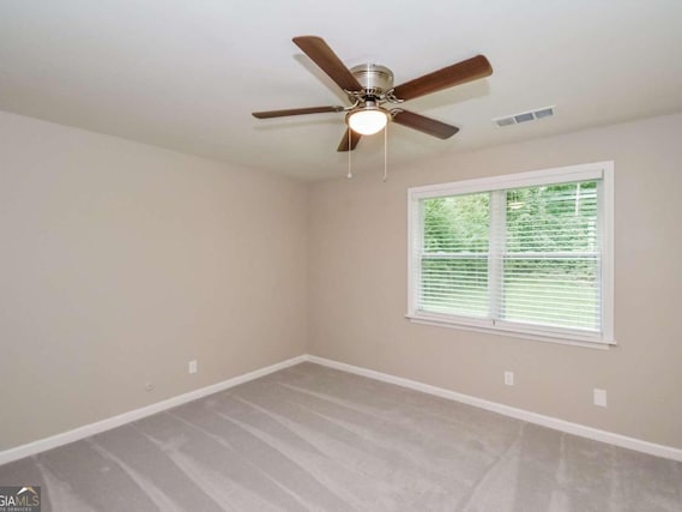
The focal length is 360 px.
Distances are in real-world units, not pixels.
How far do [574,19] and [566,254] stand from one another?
1977 mm

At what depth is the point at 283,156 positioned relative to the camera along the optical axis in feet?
12.0

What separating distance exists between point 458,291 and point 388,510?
215cm

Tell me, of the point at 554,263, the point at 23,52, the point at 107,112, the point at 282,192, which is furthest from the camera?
the point at 282,192

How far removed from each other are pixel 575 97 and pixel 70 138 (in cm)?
371

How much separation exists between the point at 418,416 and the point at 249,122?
289 cm

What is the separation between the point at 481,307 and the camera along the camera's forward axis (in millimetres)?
3475

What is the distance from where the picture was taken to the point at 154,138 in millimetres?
3132

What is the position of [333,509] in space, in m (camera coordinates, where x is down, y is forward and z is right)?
(1.46, 2.06, -0.04)

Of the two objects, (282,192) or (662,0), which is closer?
(662,0)

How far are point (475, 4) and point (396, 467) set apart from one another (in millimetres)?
2702

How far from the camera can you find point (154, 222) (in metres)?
3.35

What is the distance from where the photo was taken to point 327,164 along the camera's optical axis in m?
3.95

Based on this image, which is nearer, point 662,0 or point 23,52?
point 662,0

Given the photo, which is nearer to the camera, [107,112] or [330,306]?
[107,112]

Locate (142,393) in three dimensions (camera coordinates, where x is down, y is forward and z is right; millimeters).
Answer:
(1256, 3273, -1809)

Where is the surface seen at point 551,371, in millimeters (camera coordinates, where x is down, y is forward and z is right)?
(989, 3017, 1818)

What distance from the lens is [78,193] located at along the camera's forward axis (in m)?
2.90

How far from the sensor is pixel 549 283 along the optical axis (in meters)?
3.09

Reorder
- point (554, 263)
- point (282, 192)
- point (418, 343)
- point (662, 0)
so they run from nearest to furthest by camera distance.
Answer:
point (662, 0)
point (554, 263)
point (418, 343)
point (282, 192)

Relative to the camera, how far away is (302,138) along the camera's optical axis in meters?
3.09

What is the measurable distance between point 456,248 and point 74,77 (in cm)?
330

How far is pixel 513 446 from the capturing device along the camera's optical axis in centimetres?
269
